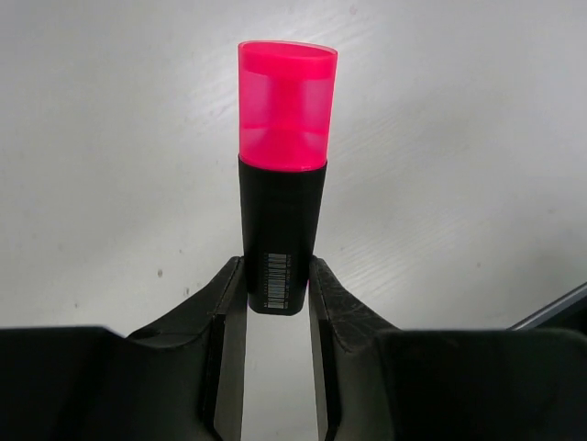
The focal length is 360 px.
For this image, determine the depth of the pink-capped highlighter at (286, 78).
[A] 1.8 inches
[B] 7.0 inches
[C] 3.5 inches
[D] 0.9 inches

[C]

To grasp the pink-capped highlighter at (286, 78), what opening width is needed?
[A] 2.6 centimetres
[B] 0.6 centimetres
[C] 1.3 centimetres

[A]

